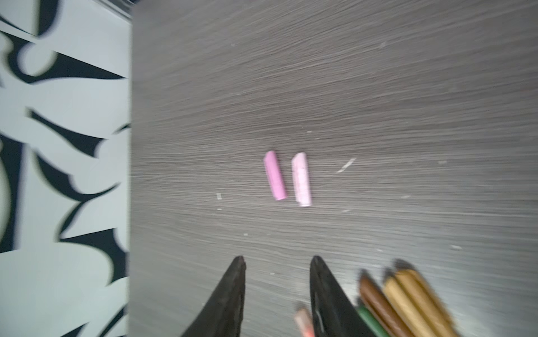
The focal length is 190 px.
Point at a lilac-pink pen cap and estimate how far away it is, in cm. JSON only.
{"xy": [269, 160], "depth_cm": 24.1}
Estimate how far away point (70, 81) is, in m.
0.376
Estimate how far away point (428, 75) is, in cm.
18.2
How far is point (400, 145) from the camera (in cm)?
18.9
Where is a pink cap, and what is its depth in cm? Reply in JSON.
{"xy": [299, 167], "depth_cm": 22.1}
